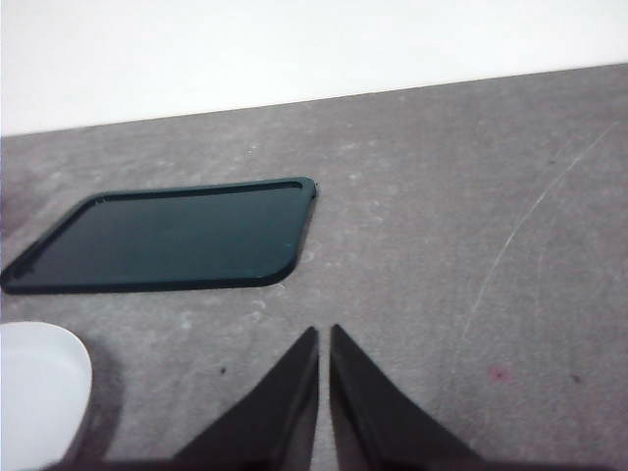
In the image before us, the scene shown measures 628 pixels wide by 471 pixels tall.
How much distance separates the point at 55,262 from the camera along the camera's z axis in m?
0.40

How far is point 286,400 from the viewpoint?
0.271 feet

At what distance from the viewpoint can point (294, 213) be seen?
40.9 centimetres

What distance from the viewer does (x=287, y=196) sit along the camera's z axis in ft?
1.44

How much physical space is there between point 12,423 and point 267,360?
0.499 ft

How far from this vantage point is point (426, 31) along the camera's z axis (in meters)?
0.63

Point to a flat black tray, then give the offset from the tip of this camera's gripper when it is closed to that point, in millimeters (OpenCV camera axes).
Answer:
(167, 235), offset (-145, -28, 289)

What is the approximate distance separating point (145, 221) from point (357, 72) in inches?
15.75

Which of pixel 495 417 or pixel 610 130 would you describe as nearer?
pixel 495 417

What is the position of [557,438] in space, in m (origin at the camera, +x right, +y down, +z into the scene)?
(0.110, 0.095, 0.206)

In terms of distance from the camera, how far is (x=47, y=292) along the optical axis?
1.211 feet

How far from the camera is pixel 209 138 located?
62.9 cm

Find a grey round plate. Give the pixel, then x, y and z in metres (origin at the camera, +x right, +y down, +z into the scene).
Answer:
(39, 392), at (-0.174, 0.098, 0.274)

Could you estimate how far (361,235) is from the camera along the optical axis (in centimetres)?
37.1

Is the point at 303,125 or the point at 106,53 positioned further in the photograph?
the point at 106,53

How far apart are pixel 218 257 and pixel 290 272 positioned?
0.07 metres

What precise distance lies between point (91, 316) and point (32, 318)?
5.2cm

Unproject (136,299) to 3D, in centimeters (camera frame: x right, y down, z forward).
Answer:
(-14.3, 5.1, 34.5)

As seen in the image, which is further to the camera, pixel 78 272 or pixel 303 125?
pixel 303 125
